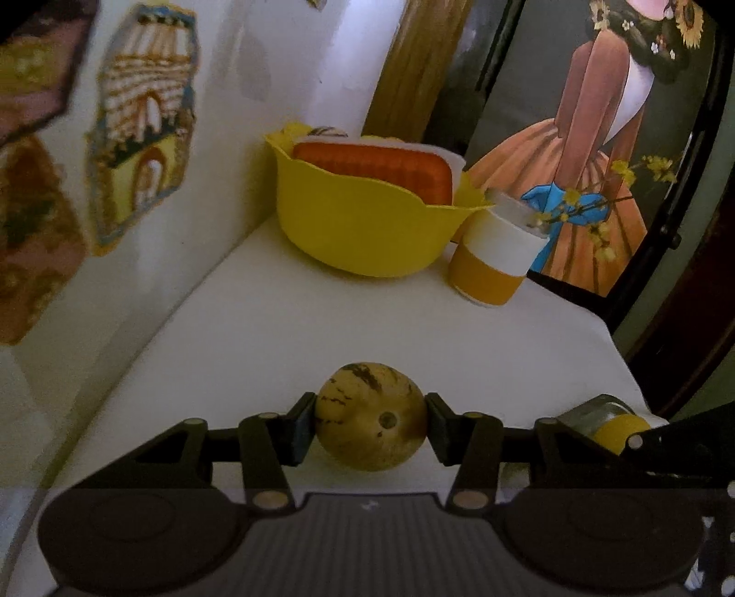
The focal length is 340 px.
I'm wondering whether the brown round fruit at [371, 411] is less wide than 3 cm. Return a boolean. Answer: false
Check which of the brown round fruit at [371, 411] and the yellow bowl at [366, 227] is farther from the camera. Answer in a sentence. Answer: Comparing how far the brown round fruit at [371, 411] and the yellow bowl at [366, 227] are from the camera, the farther is the yellow bowl.
